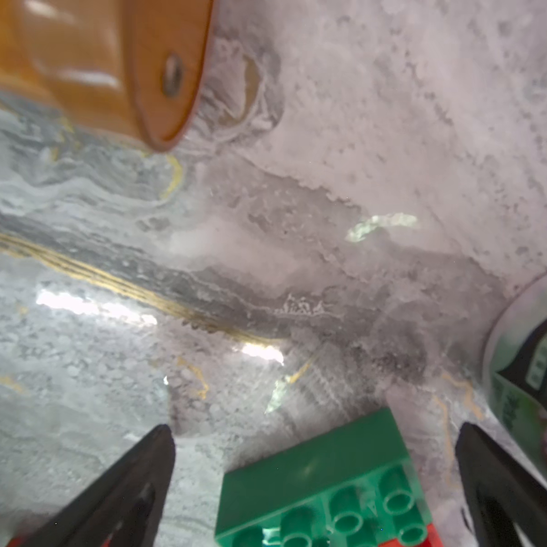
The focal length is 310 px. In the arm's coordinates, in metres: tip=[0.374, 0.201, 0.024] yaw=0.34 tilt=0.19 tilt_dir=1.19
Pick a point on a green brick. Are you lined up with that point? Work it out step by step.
Green brick: at (325, 483)
Going straight down, the gripper lands at: (310, 416)
Error right in the image ≈ 0.003 m
Error up in the image ≈ -0.010 m
Image right, in the arm's axes = (cos(yaw), sin(yaw)) = (cos(0.34), sin(0.34)) = (0.943, 0.333)
Image up, in the arm's axes = (-sin(yaw), cos(yaw)) = (-0.333, 0.943)
Move = error right · image right + error up · image up = 0.003 · (0.943, 0.333) + (-0.010) · (-0.333, 0.943) = (0.006, -0.008) m
Goal = tip + move = (0.374, 0.201) + (0.006, -0.008) = (0.380, 0.193) m
Length of the move = √(0.006² + (-0.008)²) = 0.010 m
Lined up (within 0.02 m)? 0.010 < 0.02, so yes
